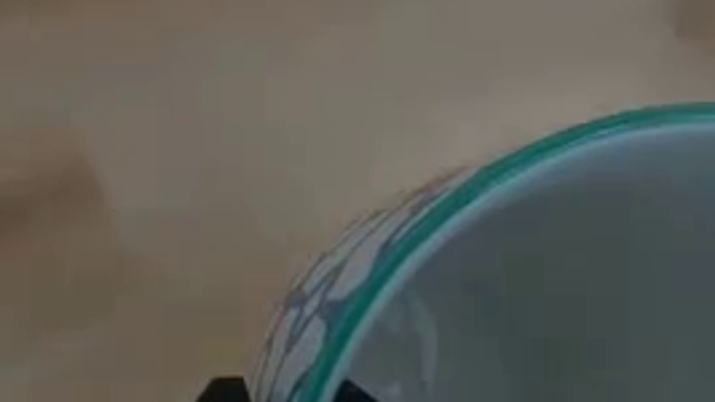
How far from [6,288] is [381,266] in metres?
0.111

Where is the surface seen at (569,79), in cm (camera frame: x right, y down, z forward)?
(6.8, -4.0, 31.0)

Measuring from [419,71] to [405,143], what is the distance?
0.072 ft

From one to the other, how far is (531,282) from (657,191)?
32 mm

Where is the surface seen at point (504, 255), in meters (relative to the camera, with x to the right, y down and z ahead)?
(0.023, 0.009, 0.147)

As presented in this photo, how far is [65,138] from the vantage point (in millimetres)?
181

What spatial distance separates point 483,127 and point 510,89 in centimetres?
1.8

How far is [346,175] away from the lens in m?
0.238

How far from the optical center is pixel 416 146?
0.843 feet

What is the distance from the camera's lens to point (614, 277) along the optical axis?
5.61 inches

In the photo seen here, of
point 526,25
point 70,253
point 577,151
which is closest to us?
point 577,151

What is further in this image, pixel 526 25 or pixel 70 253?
pixel 526 25

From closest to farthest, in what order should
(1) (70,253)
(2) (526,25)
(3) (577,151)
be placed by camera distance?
1. (3) (577,151)
2. (1) (70,253)
3. (2) (526,25)

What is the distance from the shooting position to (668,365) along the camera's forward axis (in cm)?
14.6

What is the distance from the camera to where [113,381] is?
186 mm

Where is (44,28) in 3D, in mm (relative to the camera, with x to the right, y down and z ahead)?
(-66, -37, 179)

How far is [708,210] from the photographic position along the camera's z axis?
0.402 ft

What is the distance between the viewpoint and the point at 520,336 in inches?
6.11

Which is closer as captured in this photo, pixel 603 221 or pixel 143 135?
pixel 603 221

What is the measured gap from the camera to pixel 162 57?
0.199 m

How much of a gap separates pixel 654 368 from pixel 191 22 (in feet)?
0.410

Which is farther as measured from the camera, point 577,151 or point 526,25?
point 526,25

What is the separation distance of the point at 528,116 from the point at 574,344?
0.494ft
